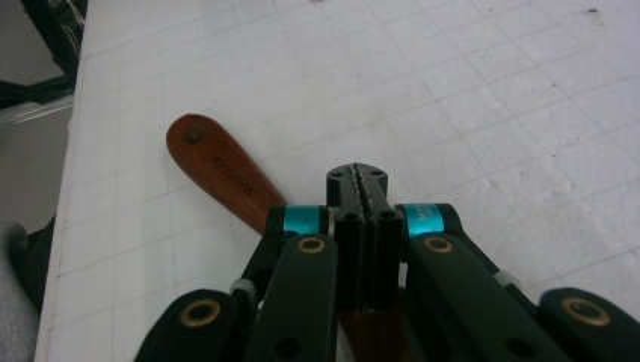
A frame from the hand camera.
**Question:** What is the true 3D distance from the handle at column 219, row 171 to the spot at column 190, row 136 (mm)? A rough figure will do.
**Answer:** Approximately 23 mm.

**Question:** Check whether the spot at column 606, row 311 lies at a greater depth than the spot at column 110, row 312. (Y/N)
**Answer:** N.

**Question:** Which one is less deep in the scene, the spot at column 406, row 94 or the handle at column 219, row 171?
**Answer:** The handle at column 219, row 171.

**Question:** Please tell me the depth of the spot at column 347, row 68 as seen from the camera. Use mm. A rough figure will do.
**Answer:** Approximately 158 mm.

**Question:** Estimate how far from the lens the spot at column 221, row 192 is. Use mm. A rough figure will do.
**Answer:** Approximately 121 mm.

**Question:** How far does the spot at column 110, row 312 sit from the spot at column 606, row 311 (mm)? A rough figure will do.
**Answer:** Approximately 137 mm.

